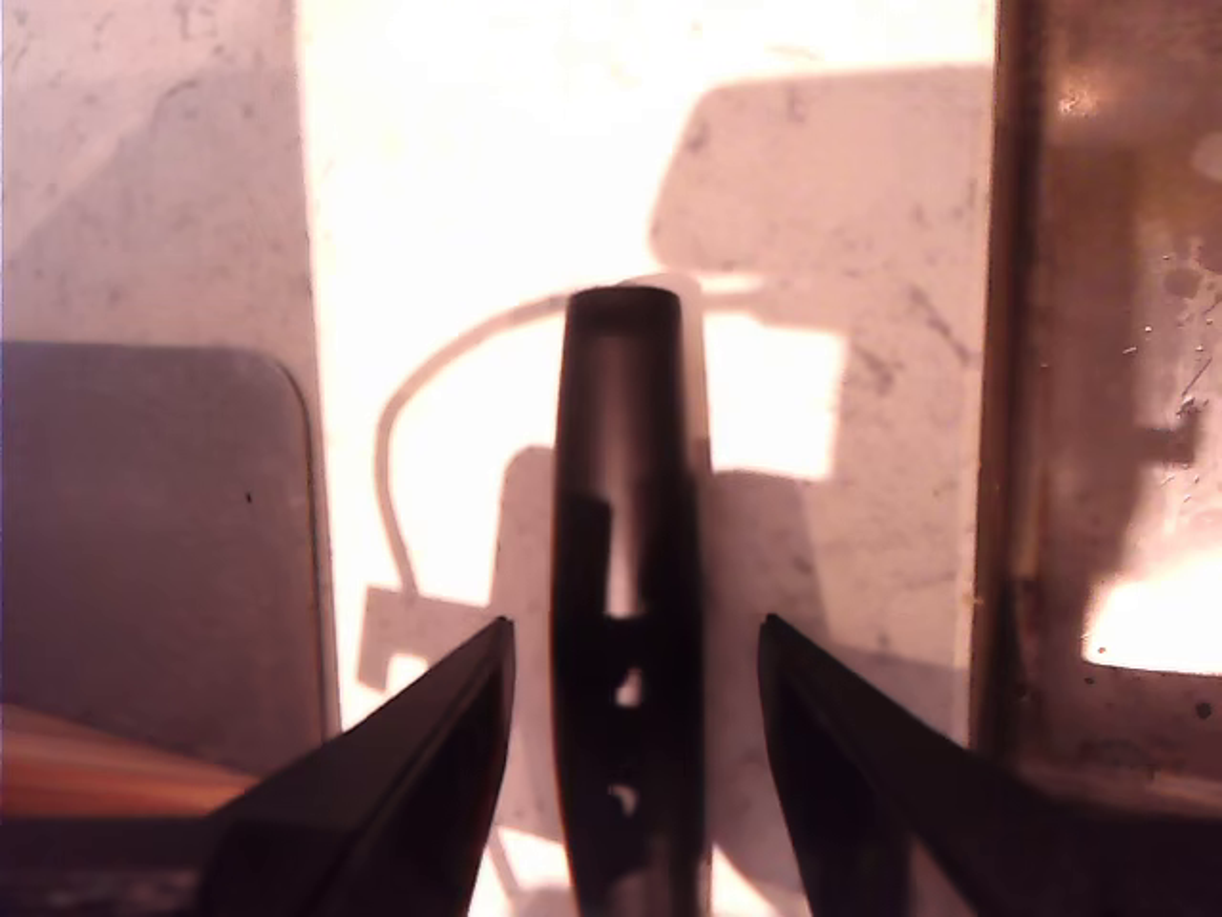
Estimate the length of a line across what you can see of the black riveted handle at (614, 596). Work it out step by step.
Physical span ≈ 2.2 cm
Edges: (550, 597), (703, 596)
Span in pixels = √((703 − 550)² + (597 − 596)²) = 153 px
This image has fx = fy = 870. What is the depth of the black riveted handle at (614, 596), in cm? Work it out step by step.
Depth = focal length × physical span / span in pixels = 870 × 2.2 / 153 = 12.5 cm
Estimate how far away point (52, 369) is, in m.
0.203
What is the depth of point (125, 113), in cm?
19.9
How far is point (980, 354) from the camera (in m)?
0.122
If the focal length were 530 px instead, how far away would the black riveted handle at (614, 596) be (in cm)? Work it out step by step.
Depth = focal length × physical span / span in pixels = 530 × 2.2 / 153 = 7.6 cm
